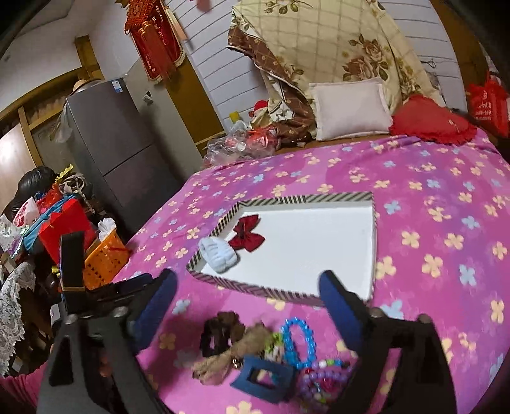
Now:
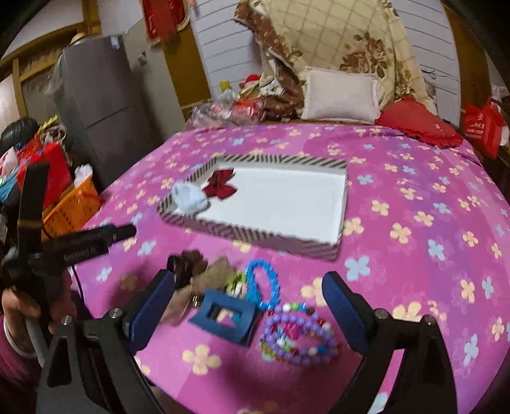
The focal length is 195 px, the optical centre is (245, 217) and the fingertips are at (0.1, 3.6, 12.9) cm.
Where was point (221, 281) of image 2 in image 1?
[258, 345]
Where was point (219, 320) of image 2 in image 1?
[259, 379]
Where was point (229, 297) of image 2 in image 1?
[267, 360]
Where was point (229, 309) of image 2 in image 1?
[268, 370]
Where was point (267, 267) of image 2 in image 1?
[303, 325]
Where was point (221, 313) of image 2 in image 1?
[261, 372]
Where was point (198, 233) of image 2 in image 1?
[231, 291]
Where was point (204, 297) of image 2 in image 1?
[243, 360]
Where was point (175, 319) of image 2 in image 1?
[216, 379]
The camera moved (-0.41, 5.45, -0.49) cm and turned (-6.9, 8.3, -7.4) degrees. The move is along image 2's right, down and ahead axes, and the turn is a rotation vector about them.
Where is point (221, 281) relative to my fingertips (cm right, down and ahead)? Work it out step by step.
Same point in image 1: (258, 345)
Lens distortion: too large to triangulate
Estimated depth ≈ 21.9 cm
Right of the camera ≈ -2.9 cm
Down from the camera ≈ 7.4 cm
Offset = (right, down, depth) − fingertips = (-2.9, 7.4, 21.9) − (0.1, 3.6, 12.9) = (-3.0, 3.8, 9.0) cm
Between the fingers? no
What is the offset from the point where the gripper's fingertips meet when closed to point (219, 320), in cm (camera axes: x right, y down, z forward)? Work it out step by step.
Same point in image 1: (259, 379)
Lens distortion: too large to triangulate
Estimated depth ≈ 20.7 cm
Right of the camera ≈ -3.2 cm
Down from the camera ≈ 12.2 cm
Offset = (right, down, depth) − fingertips = (-3.2, 12.2, 20.7) − (0.1, 3.6, 12.9) = (-3.3, 8.6, 7.8) cm
Between the fingers? no
